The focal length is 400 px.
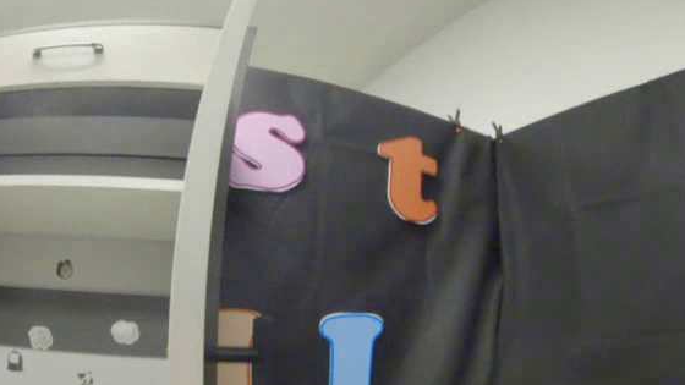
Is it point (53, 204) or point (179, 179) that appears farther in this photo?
point (179, 179)

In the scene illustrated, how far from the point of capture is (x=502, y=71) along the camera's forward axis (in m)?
1.500

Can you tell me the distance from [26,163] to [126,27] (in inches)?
14.18

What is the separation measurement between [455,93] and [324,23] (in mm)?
918

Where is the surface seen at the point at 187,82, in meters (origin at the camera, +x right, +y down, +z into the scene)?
(-0.194, -0.176, 0.471)

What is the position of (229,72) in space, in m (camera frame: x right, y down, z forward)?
(-0.062, -0.082, 0.212)

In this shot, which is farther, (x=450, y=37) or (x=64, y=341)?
(x=450, y=37)

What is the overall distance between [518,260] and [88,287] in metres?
1.016

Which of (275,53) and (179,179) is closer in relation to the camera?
(179,179)

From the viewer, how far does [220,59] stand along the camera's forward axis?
8.43 inches

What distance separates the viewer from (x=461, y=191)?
1074 mm

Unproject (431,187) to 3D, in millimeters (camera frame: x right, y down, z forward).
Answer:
(239, -22, 1049)

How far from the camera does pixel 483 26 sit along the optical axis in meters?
1.695

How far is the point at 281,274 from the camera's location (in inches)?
31.50

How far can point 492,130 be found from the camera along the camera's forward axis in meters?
1.304

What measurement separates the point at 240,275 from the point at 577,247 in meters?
0.783

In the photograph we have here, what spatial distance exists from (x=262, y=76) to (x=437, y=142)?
0.532 meters

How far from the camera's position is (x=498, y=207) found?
109.3 centimetres

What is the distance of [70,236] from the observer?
60.1cm

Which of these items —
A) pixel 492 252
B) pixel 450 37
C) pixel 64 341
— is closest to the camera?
pixel 64 341

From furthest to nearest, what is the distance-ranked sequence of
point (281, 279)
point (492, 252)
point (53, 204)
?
1. point (492, 252)
2. point (281, 279)
3. point (53, 204)

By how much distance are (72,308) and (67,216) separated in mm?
230

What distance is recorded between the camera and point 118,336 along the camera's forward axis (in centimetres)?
60.6
